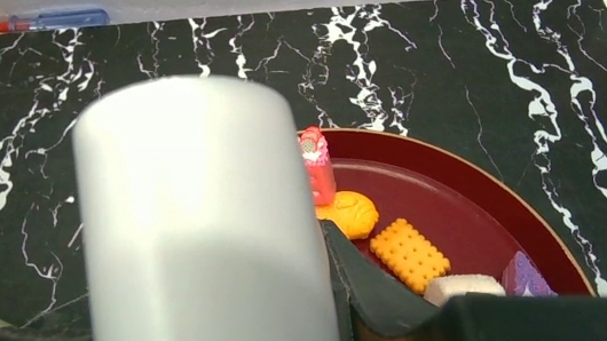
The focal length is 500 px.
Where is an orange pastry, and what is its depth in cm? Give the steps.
Location: (352, 212)
Edge pixels: (333, 201), (372, 227)
Apparent size = sqrt((372 - 333)^2 + (227 - 201)^2) = 47 px
Real size: about 3.1 cm
Distance from the camera = focal length * real size / apparent size = 500 * 3.1 / 47 = 33.0 cm
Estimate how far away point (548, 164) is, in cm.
37.2
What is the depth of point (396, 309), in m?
0.077
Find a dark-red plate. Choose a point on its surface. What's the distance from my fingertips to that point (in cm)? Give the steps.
Where the fingertips would meet: pixel (260, 229), depth: about 14.9 cm
Dark-red plate: pixel (426, 188), depth: about 36.1 cm
Forward = object depth - fingertip depth = 36.1 - 14.9 = 21.2 cm
Right of the fingertips: about 10.9 cm
Down from the fingertips: about -0.5 cm
Distance = sqrt(forward^2 + right^2 + down^2) = sqrt(21.2^2 + 10.9^2 + (-0.5)^2) = 23.8 cm
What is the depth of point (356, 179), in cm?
36.7
